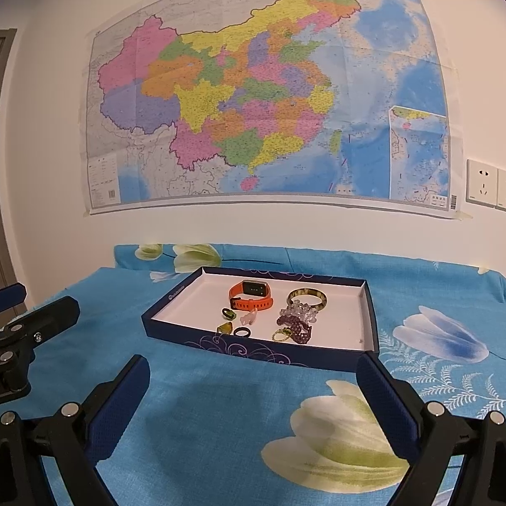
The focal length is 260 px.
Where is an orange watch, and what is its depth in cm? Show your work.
Pixel: (246, 287)
Edges: (229, 295), (270, 295)
Apparent size = 270 - 229 = 41 px
Physical size ~ 6.8 cm
Depth = focal length * physical size / apparent size = 260 * 6.8 / 41 = 43.1 cm
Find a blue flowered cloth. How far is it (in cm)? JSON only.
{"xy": [230, 445], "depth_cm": 18.7}
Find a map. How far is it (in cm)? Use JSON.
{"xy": [212, 100], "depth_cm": 42.5}
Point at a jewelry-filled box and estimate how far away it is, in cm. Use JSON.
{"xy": [327, 313], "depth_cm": 36.5}
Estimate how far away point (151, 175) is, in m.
0.538
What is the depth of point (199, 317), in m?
0.374
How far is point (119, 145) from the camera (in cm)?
52.5
